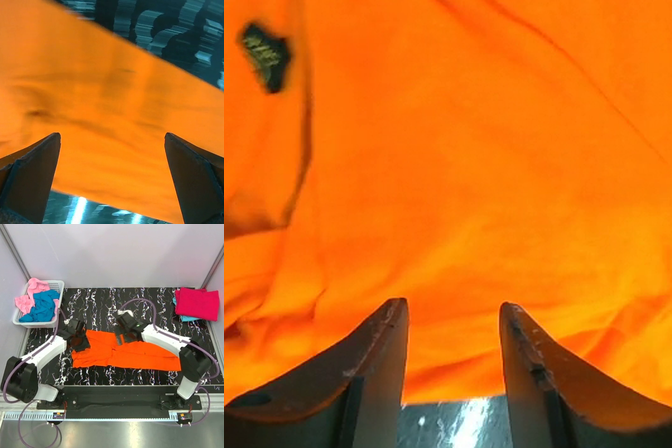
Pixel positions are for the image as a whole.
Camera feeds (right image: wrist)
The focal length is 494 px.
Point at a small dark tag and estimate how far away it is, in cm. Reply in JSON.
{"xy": [264, 54], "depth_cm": 15.0}
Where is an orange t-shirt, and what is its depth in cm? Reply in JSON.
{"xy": [534, 169], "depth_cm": 19.0}
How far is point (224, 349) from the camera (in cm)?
18.2
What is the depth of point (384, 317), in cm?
12.4
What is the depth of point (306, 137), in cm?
16.3
